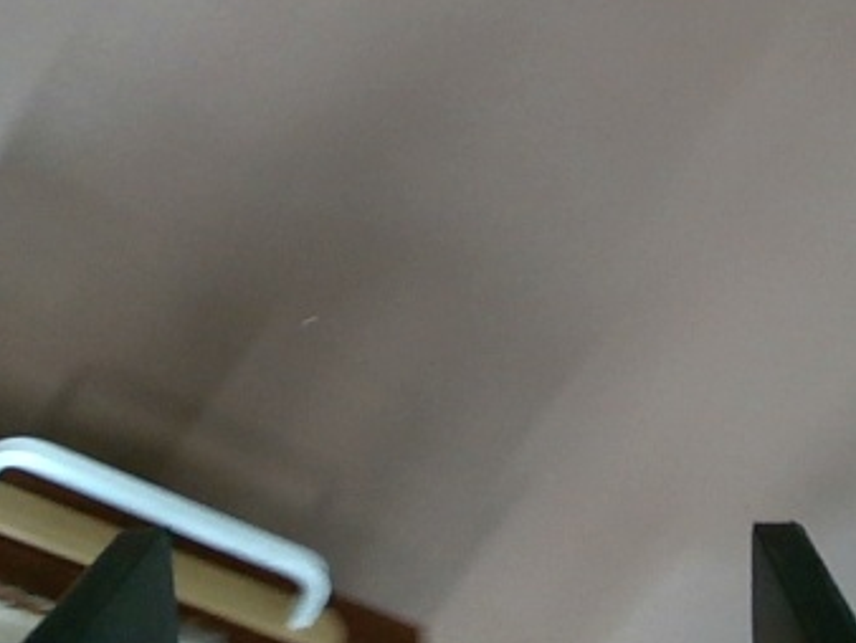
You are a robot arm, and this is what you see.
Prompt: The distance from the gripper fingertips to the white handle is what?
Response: Approx. 31.8 cm

